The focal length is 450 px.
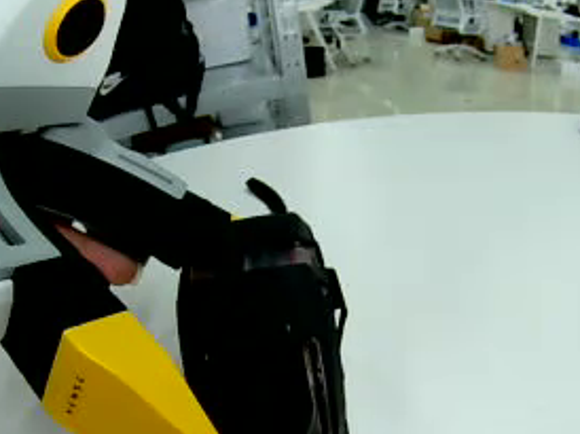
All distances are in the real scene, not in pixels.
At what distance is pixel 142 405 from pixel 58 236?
5.5cm

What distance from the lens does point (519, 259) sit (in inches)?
9.57

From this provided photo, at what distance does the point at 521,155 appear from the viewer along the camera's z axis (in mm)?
371

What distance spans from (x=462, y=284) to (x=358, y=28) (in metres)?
5.005

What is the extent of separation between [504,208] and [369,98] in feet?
9.298

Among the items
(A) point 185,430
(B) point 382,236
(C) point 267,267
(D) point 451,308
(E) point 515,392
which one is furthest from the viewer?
(B) point 382,236

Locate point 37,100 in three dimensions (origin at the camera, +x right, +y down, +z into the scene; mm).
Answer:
(-83, -43, 130)

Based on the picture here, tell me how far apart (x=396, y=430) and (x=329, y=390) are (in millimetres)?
67

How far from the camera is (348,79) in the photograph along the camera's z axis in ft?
11.534

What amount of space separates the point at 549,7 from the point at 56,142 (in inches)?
215.24

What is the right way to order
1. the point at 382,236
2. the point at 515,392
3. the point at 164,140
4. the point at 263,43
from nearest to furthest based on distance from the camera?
1. the point at 515,392
2. the point at 382,236
3. the point at 164,140
4. the point at 263,43

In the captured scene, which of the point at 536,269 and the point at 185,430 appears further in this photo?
the point at 536,269

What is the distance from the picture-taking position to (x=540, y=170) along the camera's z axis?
0.344 m

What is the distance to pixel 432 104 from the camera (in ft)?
9.110

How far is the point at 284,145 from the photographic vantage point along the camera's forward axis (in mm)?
438

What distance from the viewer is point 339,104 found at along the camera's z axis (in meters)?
2.914

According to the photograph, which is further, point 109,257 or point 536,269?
point 536,269

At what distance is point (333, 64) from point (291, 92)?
3264 millimetres

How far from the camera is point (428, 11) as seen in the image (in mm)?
4576

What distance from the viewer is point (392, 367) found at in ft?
0.612

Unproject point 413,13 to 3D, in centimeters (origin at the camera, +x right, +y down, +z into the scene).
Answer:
(141.2, -247.2, 479.6)

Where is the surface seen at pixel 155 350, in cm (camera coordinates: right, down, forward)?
(-3.1, 3.0, 9.7)

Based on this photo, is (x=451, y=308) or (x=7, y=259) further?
(x=451, y=308)
